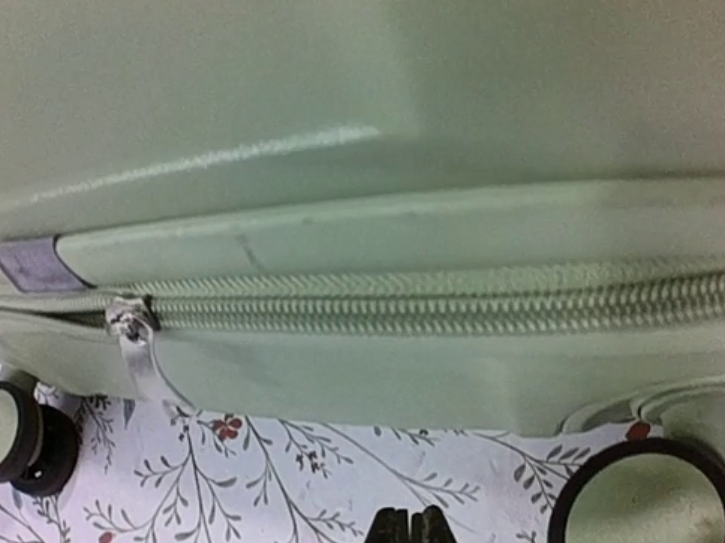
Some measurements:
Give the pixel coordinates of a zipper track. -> [519, 304]
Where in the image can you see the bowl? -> not visible
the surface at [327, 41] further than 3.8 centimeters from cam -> yes
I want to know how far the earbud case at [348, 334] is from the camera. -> not visible
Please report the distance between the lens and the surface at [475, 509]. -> approx. 17.2 centimeters
